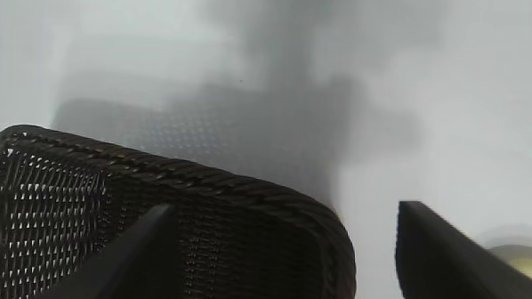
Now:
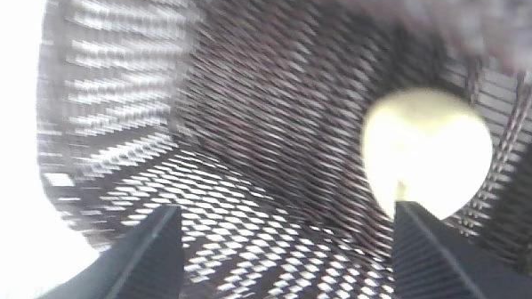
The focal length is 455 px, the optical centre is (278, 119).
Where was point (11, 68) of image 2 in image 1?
out of view
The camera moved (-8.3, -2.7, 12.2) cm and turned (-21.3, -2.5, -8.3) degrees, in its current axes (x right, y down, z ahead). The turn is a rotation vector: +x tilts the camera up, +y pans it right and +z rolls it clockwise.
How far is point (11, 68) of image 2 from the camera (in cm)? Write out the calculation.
Same point in image 1: out of view, so can't triangulate
Estimated depth ~ 36.2 cm
